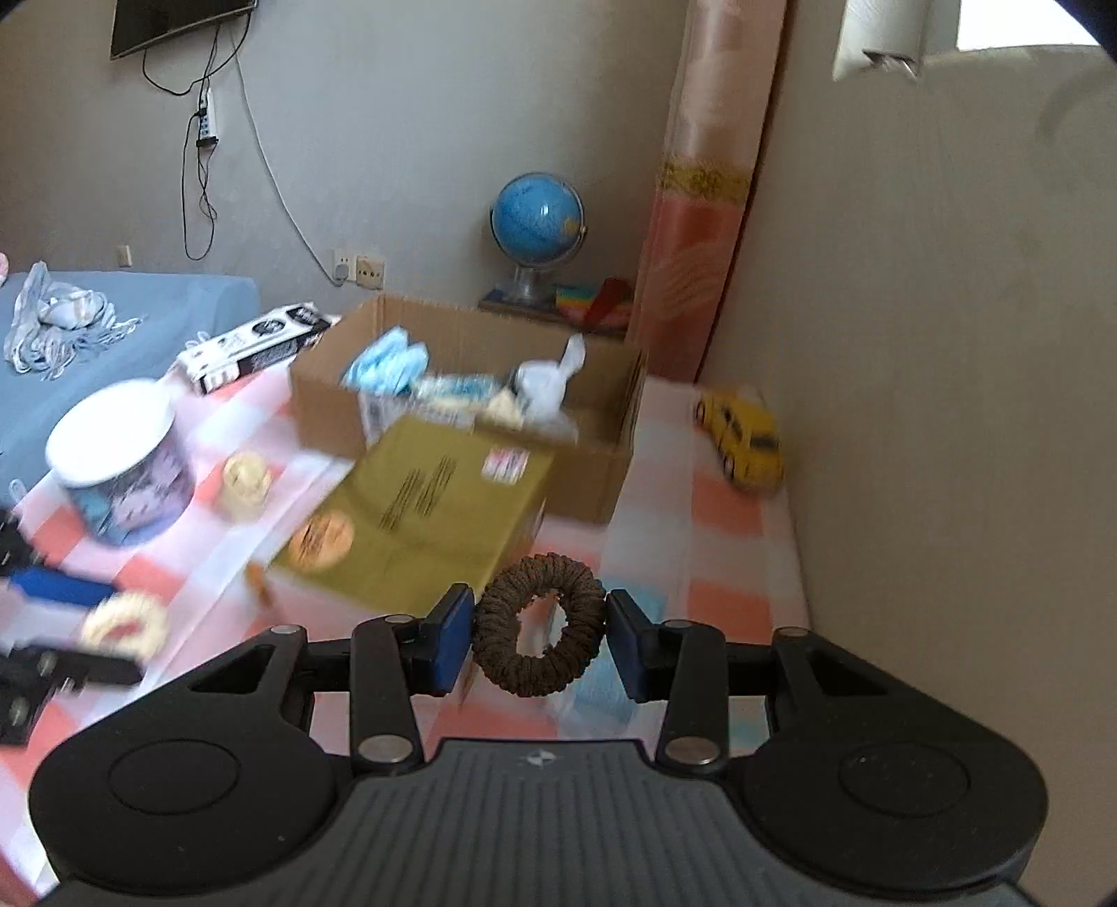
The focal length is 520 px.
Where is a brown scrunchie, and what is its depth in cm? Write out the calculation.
Pixel: (525, 675)
Edge pixels: (475, 625), (604, 625)
Apparent span = 604 - 475 = 129 px
Real span ≈ 3.2 cm
Depth = focal length · real span / apparent span = 520 · 3.2 / 129 = 12.9 cm
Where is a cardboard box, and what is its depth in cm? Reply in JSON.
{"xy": [467, 341], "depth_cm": 41.3}
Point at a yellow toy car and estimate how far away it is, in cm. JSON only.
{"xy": [742, 430], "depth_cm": 38.7}
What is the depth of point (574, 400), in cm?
42.2
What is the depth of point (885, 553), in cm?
23.2
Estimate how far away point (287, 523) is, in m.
0.298
